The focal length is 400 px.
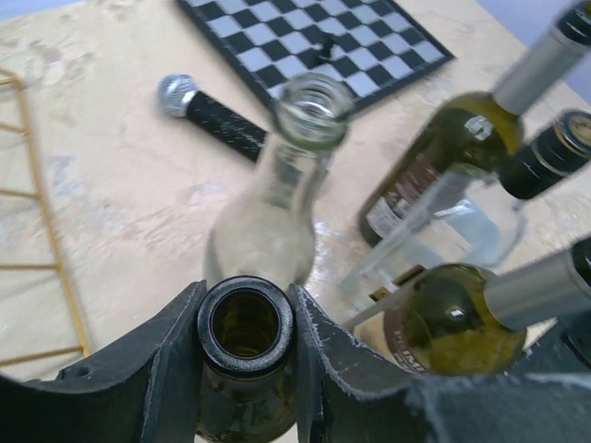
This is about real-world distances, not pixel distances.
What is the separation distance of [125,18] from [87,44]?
0.071m

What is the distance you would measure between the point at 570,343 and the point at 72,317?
1.757 ft

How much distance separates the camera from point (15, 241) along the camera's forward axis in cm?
38.5

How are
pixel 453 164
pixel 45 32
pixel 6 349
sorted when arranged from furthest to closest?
pixel 45 32 → pixel 6 349 → pixel 453 164

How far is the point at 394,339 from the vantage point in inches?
10.26

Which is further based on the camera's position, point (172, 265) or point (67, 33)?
point (67, 33)

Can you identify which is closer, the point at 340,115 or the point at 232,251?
the point at 340,115

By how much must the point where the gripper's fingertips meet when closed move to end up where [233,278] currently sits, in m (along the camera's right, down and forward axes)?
(-0.002, -0.008, -0.024)

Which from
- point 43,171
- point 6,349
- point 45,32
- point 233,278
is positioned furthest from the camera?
point 45,32

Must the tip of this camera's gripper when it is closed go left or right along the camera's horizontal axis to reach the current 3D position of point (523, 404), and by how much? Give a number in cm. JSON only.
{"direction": "right", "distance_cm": 3.7}

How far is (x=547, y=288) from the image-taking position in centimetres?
17.9

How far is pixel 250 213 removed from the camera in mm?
220

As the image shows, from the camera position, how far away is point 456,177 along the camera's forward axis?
11.29 inches

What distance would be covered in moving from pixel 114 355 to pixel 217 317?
0.043 m

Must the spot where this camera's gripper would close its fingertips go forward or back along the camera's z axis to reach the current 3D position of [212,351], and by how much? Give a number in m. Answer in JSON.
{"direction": "back", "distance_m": 0.036}

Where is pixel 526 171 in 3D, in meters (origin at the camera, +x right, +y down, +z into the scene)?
(0.126, -0.028, 0.225)

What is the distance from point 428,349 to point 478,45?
0.621 metres

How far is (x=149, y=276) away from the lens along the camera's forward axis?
15.79 inches

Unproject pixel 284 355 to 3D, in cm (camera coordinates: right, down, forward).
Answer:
(-0.3, 3.8, 11.3)

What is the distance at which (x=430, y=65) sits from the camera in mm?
605

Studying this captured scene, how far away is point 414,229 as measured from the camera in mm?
294

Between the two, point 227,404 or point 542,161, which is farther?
point 542,161

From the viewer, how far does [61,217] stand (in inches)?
16.02

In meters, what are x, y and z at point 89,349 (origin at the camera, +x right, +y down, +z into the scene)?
(-0.195, 0.121, 0.359)

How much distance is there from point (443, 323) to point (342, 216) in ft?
0.847

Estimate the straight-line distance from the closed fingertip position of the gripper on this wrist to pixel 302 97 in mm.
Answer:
75

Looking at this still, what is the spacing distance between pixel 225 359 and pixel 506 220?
0.212 meters
